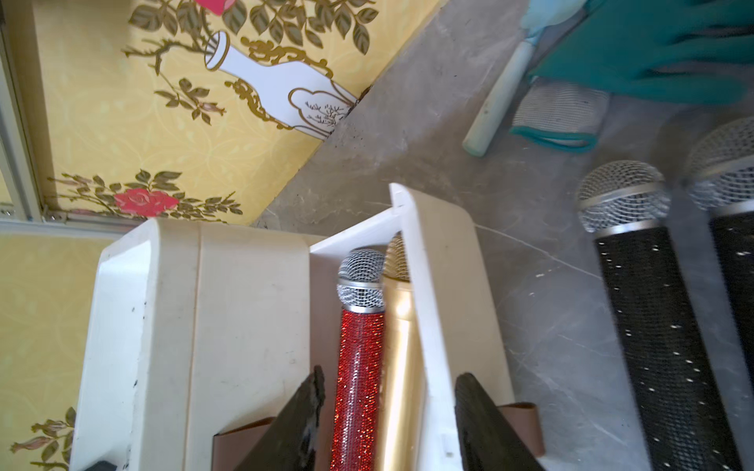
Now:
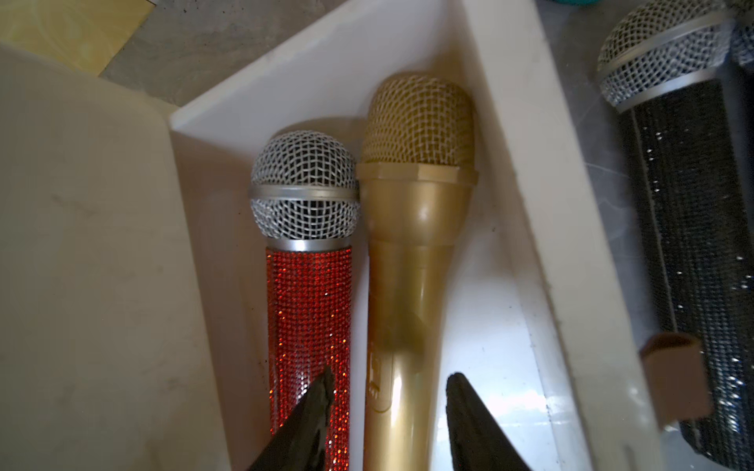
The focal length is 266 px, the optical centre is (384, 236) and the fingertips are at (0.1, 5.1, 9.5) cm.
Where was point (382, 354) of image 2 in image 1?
[390, 374]
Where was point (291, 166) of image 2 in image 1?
[352, 270]
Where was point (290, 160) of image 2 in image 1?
[352, 268]
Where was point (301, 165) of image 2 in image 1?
[357, 270]
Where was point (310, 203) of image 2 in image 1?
[358, 289]
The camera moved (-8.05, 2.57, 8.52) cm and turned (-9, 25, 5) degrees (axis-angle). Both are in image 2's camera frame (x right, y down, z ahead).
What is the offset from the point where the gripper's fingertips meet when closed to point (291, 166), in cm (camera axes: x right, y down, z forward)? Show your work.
Same point in image 1: (352, 270)
Lens distortion: small, but non-square pixels can throw off triangulation
Depth by eye ≈ 11.0 cm
Right of the camera ≈ -3.9 cm
Down from the camera ≈ -2.7 cm
Offset = (right, down, depth) − fingertips = (-3.9, -2.7, 11.0) − (0.1, 5.1, 9.5) = (-4.0, -7.8, 1.5) cm
Would closing now pinch that exact spot? no
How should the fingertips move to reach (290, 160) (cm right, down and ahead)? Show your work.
Same point in image 1: (352, 268)
Lens distortion: small, but non-square pixels can throw off triangulation
Depth by eye ≈ 11.1 cm
Right of the camera ≈ -4.0 cm
Down from the camera ≈ -3.0 cm
Offset = (right, down, depth) − fingertips = (-4.0, -3.0, 11.1) − (0.1, 5.1, 9.5) = (-4.1, -8.1, 1.6) cm
Would closing now pinch that exact spot? no
